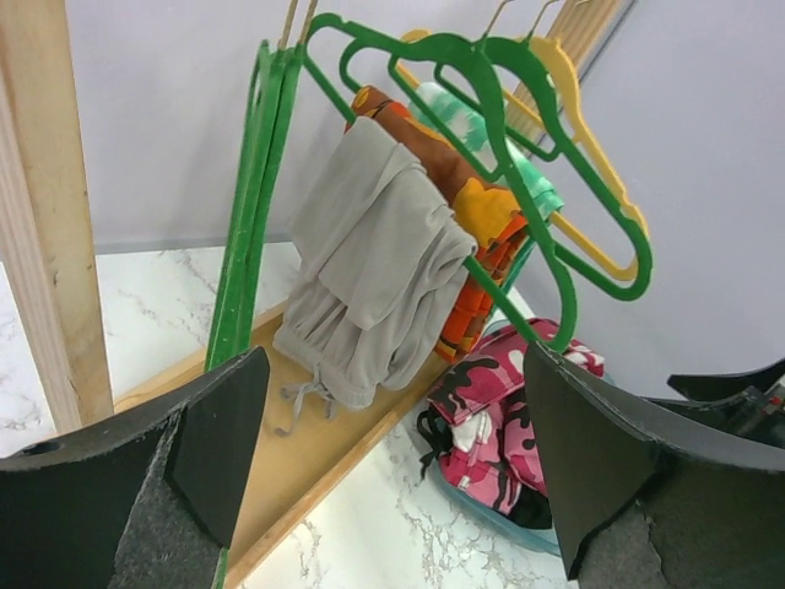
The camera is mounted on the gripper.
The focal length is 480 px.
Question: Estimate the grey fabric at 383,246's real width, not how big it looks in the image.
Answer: 19 centimetres.

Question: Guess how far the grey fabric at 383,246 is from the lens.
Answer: 43 centimetres.

